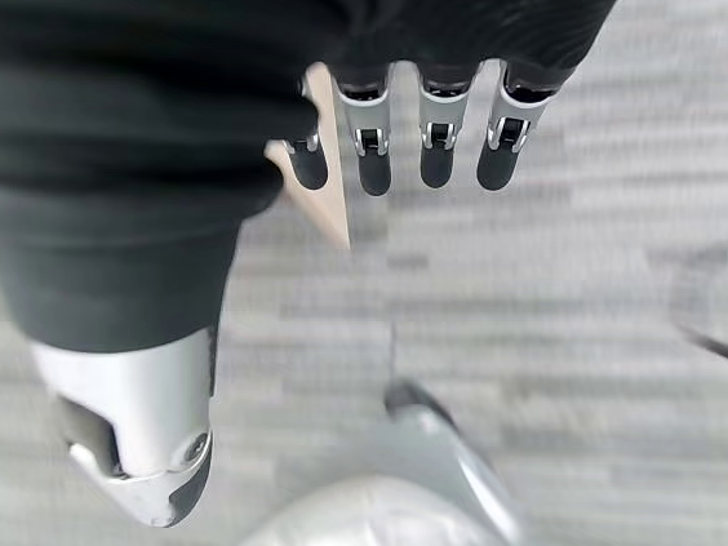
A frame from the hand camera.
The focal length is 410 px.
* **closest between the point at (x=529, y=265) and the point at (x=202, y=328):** The point at (x=202, y=328).
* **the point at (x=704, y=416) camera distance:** 51.5 centimeters.
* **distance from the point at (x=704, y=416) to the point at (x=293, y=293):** 57.9 centimeters.
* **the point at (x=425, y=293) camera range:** 61.5 centimeters.
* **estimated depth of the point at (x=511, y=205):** 61.7 centimeters.
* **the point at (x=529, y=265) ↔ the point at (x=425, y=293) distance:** 15.4 centimeters.
